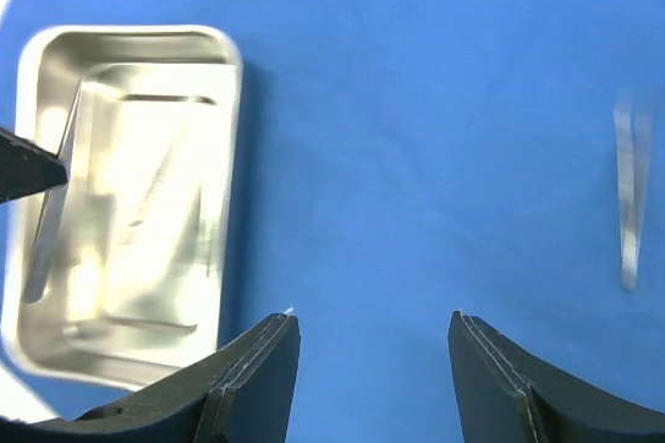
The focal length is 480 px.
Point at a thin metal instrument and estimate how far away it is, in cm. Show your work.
Location: (633, 142)
Edges: (632, 124), (632, 289)
Size in the image = 289 - 124 = 165 px
Actual size: about 10.0 cm
Distance = focal length * actual size / size in the image = 480 * 10.0 / 165 = 29.1 cm
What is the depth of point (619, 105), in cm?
29.1
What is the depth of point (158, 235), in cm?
35.7
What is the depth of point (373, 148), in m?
0.323
